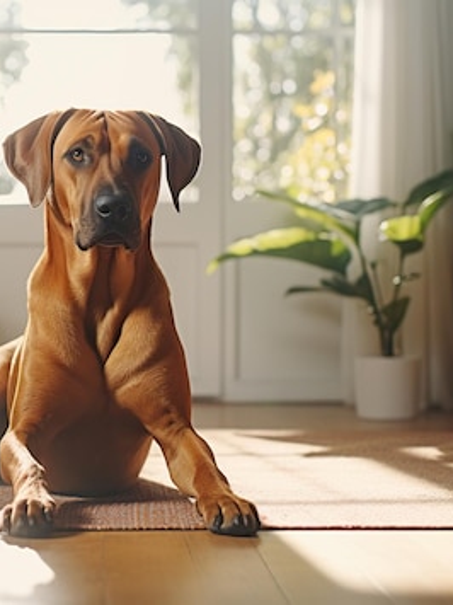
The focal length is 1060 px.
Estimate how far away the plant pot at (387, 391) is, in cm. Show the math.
Edges: (386, 357), (386, 420)
Real span ≈ 21.6 cm
Apparent span = 420 - 357 = 63 px
Distance = focal length · real span / apparent span = 1060 · 21.6 / 63 = 363.4 cm
